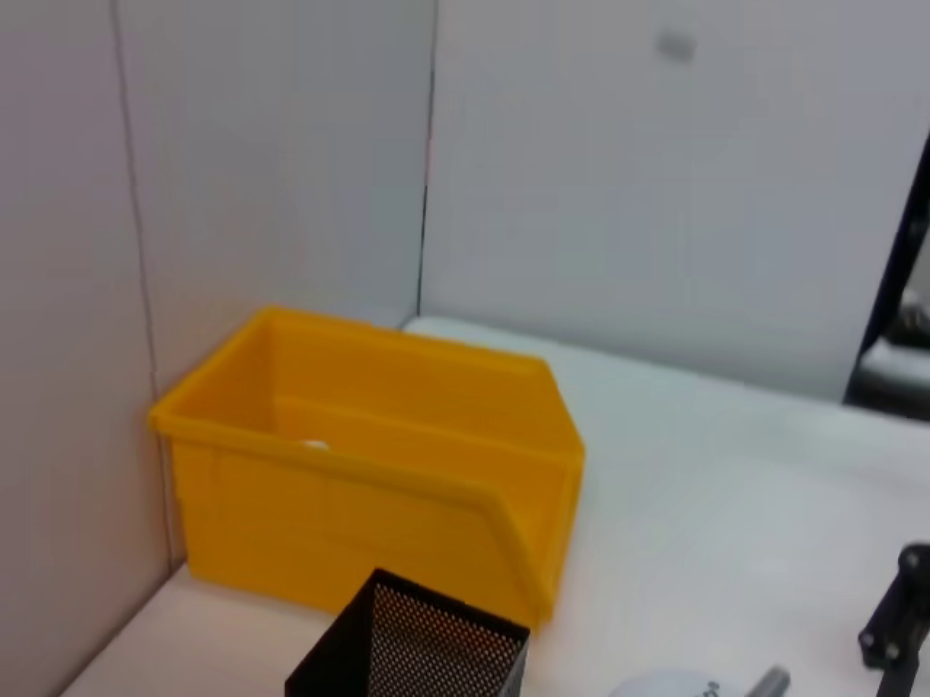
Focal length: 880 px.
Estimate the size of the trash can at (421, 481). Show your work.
True span: about 24.3 cm
Endpoints: (151, 429), (574, 512)
Apparent span = sqrt((574 - 151)^2 + (512 - 429)^2) = 431 px
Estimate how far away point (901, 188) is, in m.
0.720
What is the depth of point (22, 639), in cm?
40.8
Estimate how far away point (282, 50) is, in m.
0.517
